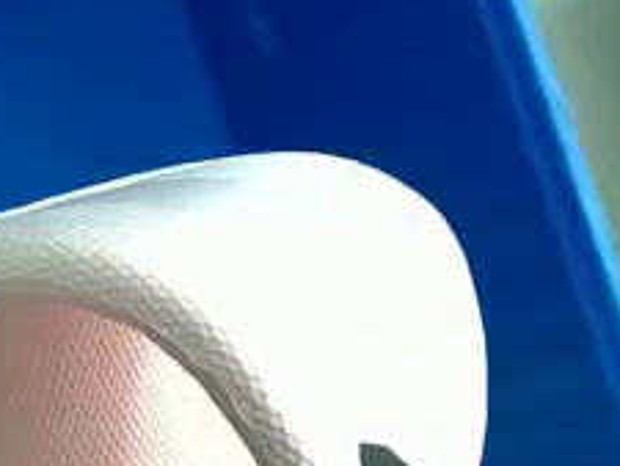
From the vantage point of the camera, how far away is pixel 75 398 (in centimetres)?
13.1

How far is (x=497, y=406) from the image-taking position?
17.32 inches

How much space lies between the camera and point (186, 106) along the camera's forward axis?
55.2 centimetres

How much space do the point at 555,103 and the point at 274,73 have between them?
0.173 meters

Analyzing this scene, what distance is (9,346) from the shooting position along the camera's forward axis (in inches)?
4.87

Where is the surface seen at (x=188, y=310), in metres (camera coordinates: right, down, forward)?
(-0.011, 0.007, 0.083)

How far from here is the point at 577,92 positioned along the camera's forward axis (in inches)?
101.48

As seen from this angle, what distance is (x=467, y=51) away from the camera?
433 millimetres

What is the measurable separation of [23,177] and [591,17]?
2560mm

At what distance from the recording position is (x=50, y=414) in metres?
0.130

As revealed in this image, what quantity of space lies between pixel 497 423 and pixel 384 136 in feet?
0.510

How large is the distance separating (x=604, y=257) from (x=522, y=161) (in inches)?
2.24

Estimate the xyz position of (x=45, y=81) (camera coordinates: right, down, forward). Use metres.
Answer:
(-0.146, -0.083, 0.500)

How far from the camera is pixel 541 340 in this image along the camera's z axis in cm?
41.9

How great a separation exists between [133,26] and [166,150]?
0.081 metres

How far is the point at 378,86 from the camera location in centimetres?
47.2

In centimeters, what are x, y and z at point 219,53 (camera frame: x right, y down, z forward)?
(-5.6, -10.8, 56.0)
